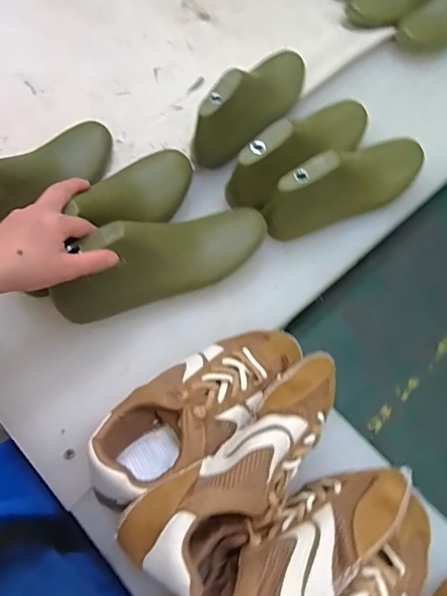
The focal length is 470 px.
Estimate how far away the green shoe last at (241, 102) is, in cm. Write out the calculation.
Edges: (191, 152), (302, 58)
Real span parallel to the image plane ≈ 19.1 cm
Span in pixels = √((302 - 191)² + (152 - 58)²) = 145 px
Distance = focal length × real span / span in pixels = 470 × 19.1 / 145 = 61.9 cm
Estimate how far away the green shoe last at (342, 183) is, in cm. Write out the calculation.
Edges: (262, 213), (423, 153)
Real span parallel to the image plane ≈ 20.7 cm
Span in pixels = √((423 - 262)² + (213 - 153)²) = 172 px
Distance = focal length × real span / span in pixels = 470 × 20.7 / 172 = 56.6 cm
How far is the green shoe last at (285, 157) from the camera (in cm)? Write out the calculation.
Edges: (224, 195), (363, 107)
Real span parallel to the image plane ≈ 20.4 cm
Span in pixels = √((363 - 224)² + (195 - 107)²) = 165 px
Distance = focal length × real span / span in pixels = 470 × 20.4 / 165 = 58.1 cm
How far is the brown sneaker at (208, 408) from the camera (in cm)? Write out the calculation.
Edges: (91, 475), (300, 347)
Real span parallel to the image plane ≈ 22.5 cm
Span in pixels = √((300 - 91)² + (475 - 347)²) = 245 px
Distance = focal length × real span / span in pixels = 470 × 22.5 / 245 = 43.2 cm
